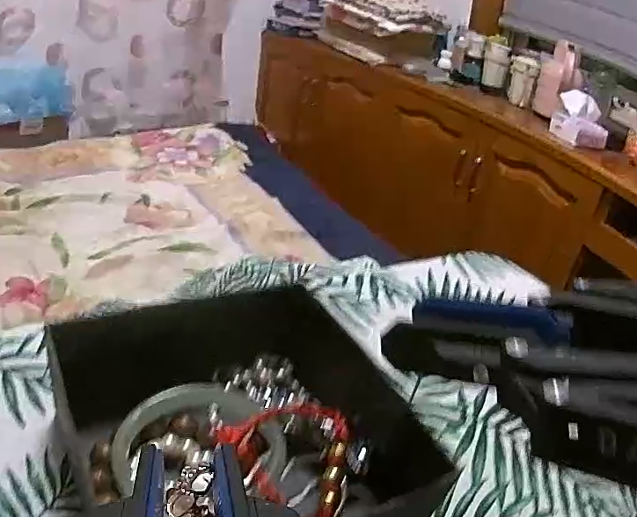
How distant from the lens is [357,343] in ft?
0.78

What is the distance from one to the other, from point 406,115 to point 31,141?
1208 millimetres

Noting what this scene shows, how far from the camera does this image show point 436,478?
195mm

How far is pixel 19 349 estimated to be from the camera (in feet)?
0.85

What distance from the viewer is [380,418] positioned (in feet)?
0.74

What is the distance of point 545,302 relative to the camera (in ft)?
0.62

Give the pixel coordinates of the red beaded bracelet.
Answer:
(265, 427)

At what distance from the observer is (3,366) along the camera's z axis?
0.812 ft

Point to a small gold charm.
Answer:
[192,492]

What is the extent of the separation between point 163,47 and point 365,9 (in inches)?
30.69

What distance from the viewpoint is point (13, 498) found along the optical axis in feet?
0.61

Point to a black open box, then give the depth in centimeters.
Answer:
[242,345], 26.6 centimeters

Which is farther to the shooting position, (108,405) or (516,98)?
(516,98)

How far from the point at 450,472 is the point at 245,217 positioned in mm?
935

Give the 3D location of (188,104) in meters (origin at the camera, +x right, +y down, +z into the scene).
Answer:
(-0.490, -0.623, 2.055)

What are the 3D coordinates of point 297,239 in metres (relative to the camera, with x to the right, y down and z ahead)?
(-0.039, -0.036, 1.046)

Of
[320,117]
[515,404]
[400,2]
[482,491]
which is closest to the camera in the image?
[515,404]

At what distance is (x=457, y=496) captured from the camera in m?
0.24

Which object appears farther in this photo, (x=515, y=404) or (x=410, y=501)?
(x=410, y=501)

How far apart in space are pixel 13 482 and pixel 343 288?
25.0cm
